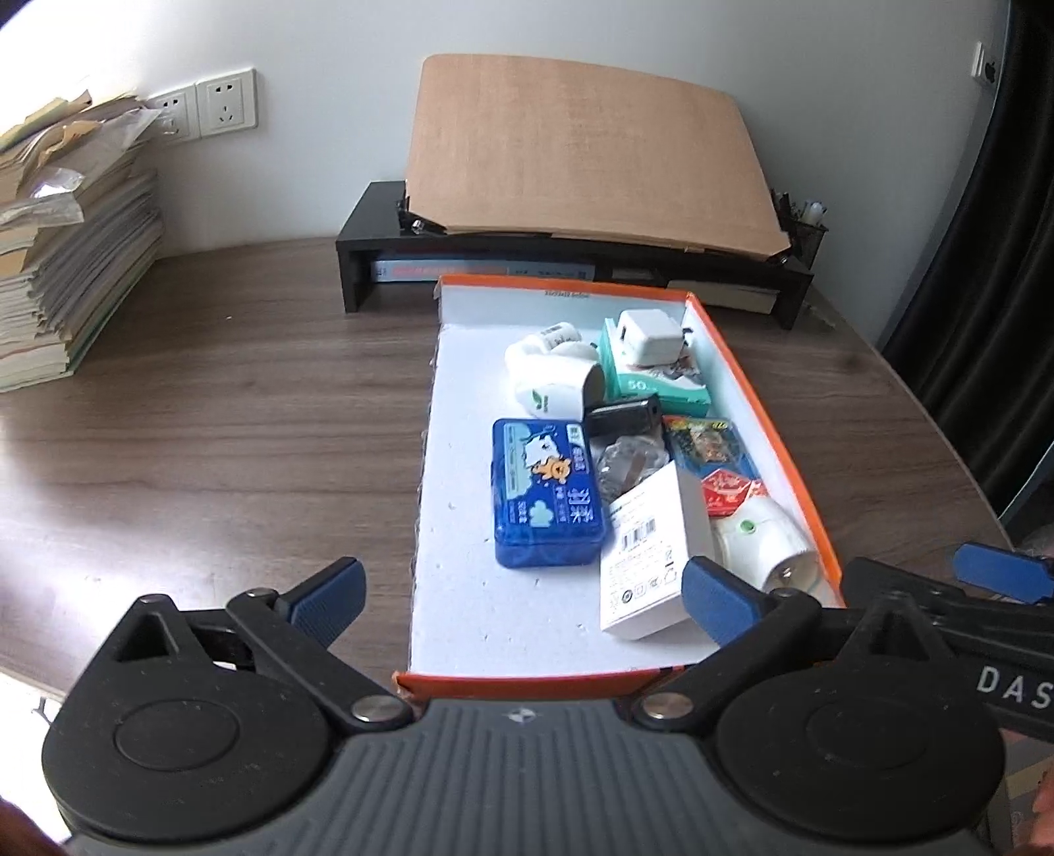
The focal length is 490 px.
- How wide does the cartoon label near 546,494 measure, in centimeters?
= 4.7
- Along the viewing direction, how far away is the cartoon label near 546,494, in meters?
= 0.260
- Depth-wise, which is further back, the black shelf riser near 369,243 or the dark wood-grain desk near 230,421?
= black shelf riser
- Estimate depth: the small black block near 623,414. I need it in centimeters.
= 30.6
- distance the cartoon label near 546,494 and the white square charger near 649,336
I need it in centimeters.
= 14.7
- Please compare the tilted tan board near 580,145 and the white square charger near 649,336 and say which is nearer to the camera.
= white square charger
